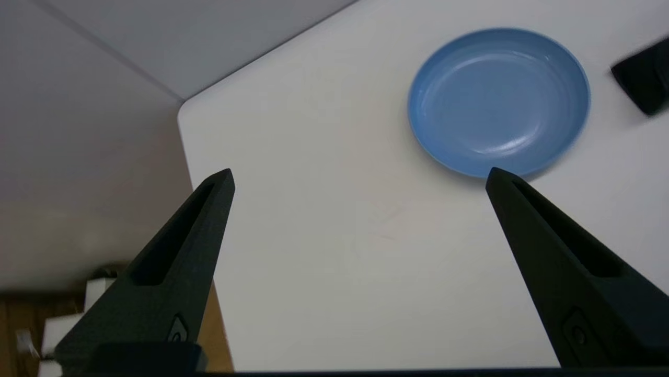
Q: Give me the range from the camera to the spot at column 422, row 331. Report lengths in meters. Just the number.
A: 0.38
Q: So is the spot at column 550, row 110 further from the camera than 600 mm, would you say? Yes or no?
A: No
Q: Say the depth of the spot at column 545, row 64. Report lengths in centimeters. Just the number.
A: 41
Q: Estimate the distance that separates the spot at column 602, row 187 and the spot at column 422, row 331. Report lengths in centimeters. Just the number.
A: 25
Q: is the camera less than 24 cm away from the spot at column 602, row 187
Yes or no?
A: No
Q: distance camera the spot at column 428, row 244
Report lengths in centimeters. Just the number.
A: 40
